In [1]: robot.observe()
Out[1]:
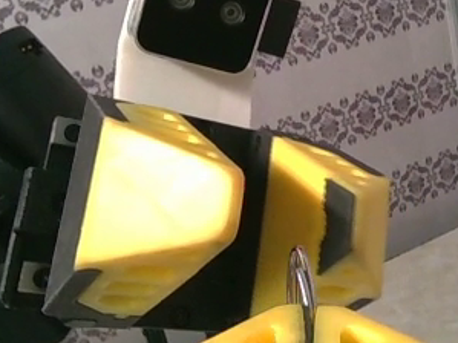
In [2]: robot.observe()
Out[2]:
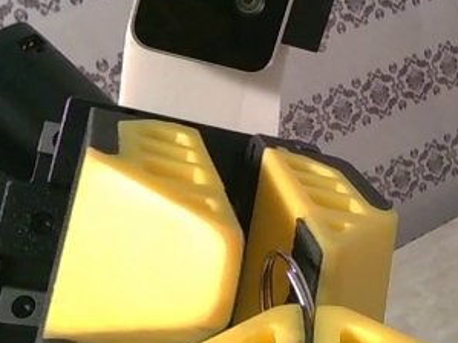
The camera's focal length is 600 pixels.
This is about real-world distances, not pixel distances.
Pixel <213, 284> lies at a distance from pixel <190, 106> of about 104 mm.
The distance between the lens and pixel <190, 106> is 196 mm.
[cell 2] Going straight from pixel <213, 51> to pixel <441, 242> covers 691 mm.
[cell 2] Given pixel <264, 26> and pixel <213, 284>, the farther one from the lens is pixel <264, 26>.
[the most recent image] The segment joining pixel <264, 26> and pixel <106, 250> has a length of 97 mm.
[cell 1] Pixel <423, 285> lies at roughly 775 mm from the camera.
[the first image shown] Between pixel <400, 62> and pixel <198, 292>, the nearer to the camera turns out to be pixel <198, 292>.
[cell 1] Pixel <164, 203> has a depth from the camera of 132 mm.
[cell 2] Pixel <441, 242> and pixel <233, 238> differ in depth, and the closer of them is pixel <233, 238>.
